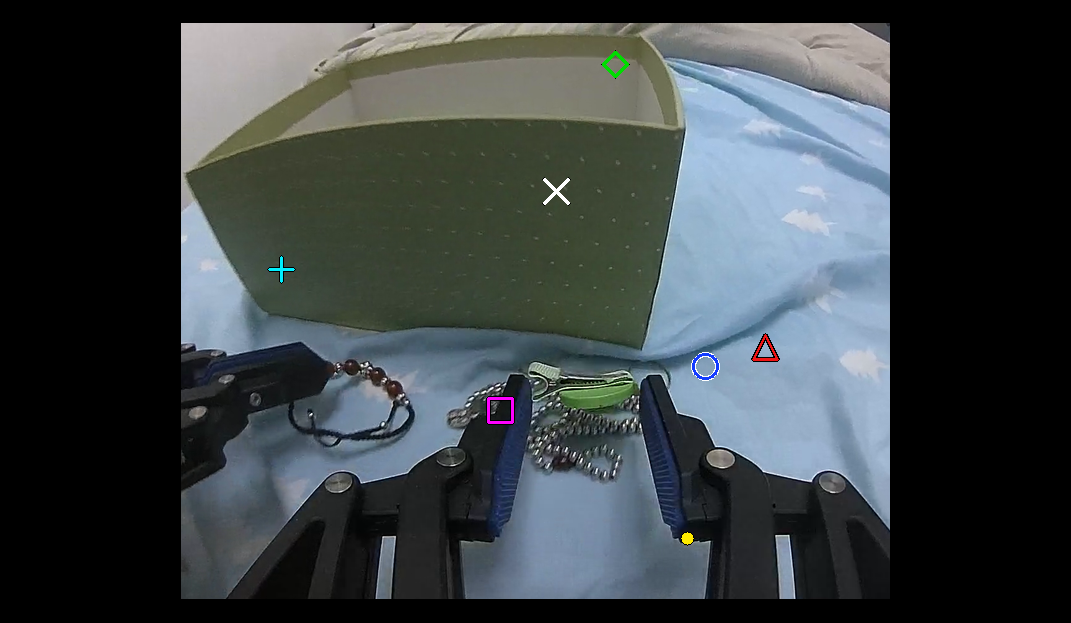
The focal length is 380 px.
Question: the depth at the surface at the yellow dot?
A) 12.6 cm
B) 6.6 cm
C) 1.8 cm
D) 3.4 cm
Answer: B

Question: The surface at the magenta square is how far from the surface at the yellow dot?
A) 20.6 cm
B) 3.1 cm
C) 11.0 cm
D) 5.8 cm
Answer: D

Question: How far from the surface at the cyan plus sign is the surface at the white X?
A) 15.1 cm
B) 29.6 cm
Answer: A

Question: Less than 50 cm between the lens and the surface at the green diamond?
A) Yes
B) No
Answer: A

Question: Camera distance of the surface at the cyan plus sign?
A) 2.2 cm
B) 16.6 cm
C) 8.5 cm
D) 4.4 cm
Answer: B

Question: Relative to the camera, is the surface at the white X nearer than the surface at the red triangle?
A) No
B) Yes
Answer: B

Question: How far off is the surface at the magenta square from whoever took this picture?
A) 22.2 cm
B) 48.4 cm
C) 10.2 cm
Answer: C

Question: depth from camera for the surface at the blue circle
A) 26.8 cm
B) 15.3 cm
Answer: B

